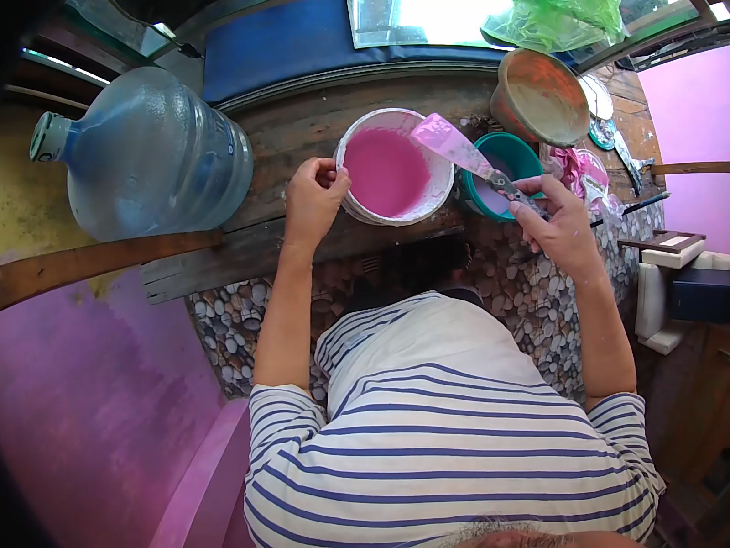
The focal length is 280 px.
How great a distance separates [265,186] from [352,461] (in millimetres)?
564

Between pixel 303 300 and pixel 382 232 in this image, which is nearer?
pixel 303 300

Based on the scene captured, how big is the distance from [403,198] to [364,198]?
88 millimetres

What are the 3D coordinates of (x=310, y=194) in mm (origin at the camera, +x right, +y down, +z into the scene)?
(-68, -96, 329)

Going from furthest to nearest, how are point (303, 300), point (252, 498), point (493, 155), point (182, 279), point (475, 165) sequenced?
point (182, 279), point (493, 155), point (303, 300), point (475, 165), point (252, 498)

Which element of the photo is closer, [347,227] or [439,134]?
[439,134]

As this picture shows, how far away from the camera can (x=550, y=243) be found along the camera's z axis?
0.25 metres

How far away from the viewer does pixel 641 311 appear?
1.08 m

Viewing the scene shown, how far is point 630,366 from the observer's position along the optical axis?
24.1cm

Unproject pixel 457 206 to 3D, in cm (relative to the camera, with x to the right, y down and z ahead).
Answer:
(20.4, -15.0, 58.7)

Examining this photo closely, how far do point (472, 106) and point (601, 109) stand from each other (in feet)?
1.68

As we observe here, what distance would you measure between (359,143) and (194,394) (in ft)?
4.96

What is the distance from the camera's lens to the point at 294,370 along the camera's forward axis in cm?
37.5

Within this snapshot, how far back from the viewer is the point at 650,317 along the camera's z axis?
40.19 inches

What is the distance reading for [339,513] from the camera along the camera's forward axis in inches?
6.05

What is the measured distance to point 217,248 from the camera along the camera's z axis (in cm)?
60.6

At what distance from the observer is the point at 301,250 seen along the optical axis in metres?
0.34

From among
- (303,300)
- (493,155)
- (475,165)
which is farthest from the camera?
(493,155)

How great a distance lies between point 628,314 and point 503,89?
2.16 meters

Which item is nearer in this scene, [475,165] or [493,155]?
[475,165]

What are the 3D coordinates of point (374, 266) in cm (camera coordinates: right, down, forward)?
(4.5, -3.6, 128.2)

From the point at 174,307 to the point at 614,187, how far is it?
6.902ft

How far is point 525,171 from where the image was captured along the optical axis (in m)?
0.46
